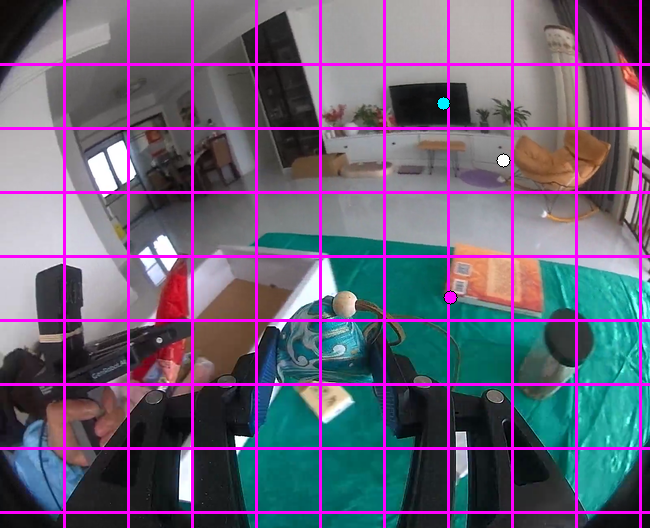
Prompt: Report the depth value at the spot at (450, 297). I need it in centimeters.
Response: 42 cm

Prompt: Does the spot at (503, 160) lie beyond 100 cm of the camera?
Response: yes

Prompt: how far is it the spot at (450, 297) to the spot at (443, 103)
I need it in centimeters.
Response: 258 cm

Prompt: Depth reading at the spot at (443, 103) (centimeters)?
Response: 197 cm

